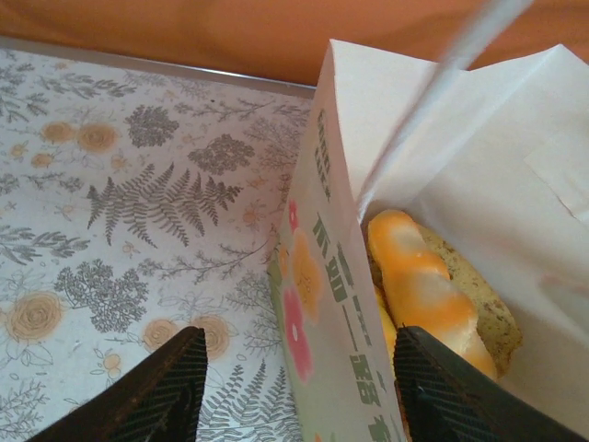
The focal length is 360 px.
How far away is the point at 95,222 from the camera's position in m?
0.352

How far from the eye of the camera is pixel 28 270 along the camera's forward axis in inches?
12.60

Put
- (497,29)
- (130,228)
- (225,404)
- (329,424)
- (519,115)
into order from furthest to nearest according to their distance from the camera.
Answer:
(497,29) > (130,228) > (225,404) > (329,424) > (519,115)

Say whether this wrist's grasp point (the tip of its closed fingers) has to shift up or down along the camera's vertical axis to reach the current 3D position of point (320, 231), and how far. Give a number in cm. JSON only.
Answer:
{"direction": "up", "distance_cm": 2.8}

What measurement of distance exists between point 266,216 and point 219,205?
0.170 feet

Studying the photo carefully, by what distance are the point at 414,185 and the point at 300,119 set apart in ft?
0.818

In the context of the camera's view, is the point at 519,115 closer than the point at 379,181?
Yes

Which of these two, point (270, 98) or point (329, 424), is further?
point (270, 98)

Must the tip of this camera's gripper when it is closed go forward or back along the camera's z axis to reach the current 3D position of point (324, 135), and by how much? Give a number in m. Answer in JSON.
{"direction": "forward", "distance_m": 0.050}

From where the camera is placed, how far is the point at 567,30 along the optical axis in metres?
0.450

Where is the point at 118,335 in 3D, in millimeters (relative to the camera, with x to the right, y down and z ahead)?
(-154, 101, 311)

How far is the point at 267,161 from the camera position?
42.4 cm

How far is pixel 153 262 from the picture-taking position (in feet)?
1.133

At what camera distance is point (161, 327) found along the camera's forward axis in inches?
12.64

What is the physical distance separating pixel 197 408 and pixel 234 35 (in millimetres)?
468

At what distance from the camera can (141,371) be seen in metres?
0.067

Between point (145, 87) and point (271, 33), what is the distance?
0.171 meters

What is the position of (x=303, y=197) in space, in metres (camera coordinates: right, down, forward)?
(0.004, -0.012, 0.192)

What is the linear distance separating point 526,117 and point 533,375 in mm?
152

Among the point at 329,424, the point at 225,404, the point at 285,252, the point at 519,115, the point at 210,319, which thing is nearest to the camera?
the point at 519,115

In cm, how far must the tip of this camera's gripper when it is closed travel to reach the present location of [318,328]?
10.2

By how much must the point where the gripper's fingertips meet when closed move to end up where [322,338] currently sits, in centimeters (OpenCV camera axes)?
(1.3, 3.0, 9.5)

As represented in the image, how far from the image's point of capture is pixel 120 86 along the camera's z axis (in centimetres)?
43.2

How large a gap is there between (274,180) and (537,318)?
11.14 inches

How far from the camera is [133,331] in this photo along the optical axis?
1.033 ft

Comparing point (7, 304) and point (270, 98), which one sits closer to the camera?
point (7, 304)

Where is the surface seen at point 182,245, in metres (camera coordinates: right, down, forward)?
(-0.112, 0.025, 0.359)
